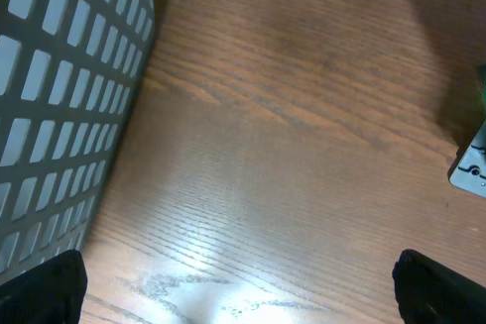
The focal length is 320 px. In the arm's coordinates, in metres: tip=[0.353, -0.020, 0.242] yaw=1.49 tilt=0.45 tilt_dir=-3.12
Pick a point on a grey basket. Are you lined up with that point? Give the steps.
Grey basket: pixel (34, 42)
Spot straight below the gripper: (247, 185)
Offset right in the image ≈ -0.105 m
Offset up in the image ≈ 0.089 m
Image right, in the arm's axes = (cos(yaw), sin(yaw)) = (cos(1.49), sin(1.49)) = (0.081, 0.997)
Image up, in the arm's axes = (-sin(yaw), cos(yaw)) = (-0.997, 0.081)
Move = offset right · image right + offset up · image up = -0.105 · (0.081, 0.997) + 0.089 · (-0.997, 0.081) = (-0.097, -0.097) m
Target = tip + move = (0.353, -0.020) + (-0.097, -0.097) = (0.256, -0.117) m
Distance to move = √((-0.097)² + (-0.097)²) = 0.137 m
Lined up (within 0.02 m)? 0.137 ≥ 0.02, so no
